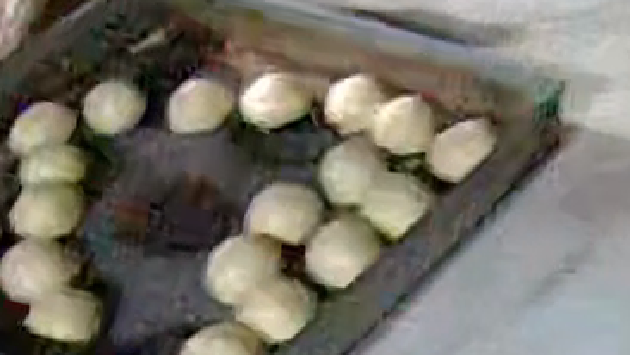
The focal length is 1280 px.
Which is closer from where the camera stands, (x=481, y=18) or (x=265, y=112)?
(x=265, y=112)

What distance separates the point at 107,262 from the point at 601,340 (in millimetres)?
339

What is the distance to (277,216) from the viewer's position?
89.1 centimetres

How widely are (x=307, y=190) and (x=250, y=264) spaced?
0.081 m

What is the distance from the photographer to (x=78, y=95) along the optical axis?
1057 mm

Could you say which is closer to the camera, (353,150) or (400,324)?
(400,324)

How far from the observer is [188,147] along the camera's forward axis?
1.010m

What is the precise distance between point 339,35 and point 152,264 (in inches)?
11.83

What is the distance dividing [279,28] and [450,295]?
34.6 cm

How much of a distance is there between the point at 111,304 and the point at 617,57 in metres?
0.426

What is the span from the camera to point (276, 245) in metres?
0.882

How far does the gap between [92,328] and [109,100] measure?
268 mm

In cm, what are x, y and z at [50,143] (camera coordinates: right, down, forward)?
(-20.8, -2.6, 102.1)

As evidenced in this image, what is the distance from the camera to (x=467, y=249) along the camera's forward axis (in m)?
0.849

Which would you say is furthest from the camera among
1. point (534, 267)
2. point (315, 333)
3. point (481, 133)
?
point (481, 133)

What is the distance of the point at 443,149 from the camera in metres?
0.933

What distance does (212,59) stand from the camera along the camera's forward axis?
1.069 m

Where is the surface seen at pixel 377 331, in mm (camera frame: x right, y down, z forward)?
(39, 96, 799)

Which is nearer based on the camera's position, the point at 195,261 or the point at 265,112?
the point at 195,261

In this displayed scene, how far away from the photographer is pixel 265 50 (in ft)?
3.497

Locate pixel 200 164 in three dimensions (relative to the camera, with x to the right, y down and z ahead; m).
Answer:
(-0.088, -0.010, 0.995)

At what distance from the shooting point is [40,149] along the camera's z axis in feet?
3.327

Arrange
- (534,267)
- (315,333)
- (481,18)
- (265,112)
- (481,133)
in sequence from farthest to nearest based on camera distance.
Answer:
(481,18), (265,112), (481,133), (534,267), (315,333)
